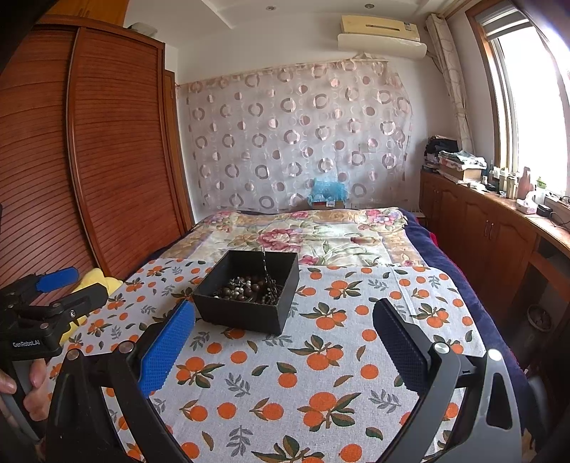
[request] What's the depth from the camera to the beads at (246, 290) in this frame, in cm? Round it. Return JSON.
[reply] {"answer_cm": 32}
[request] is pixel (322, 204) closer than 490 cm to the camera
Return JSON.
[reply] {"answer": true}
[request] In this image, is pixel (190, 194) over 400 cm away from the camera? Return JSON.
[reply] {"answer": false}
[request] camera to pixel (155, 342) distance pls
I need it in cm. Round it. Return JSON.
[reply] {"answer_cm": 7}
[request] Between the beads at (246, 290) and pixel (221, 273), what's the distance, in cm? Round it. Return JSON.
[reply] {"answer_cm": 7}
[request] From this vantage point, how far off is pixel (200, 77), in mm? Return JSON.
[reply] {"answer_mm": 1757}
